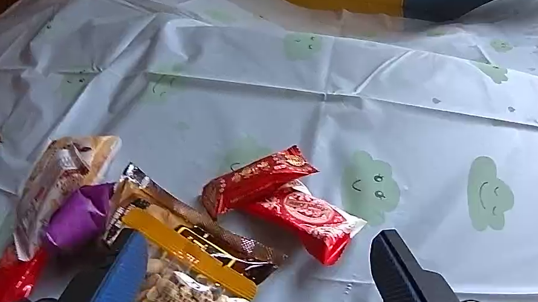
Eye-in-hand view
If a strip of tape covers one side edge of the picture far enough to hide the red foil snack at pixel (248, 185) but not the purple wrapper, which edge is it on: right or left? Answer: right
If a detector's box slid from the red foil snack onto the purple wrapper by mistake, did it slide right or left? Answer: left
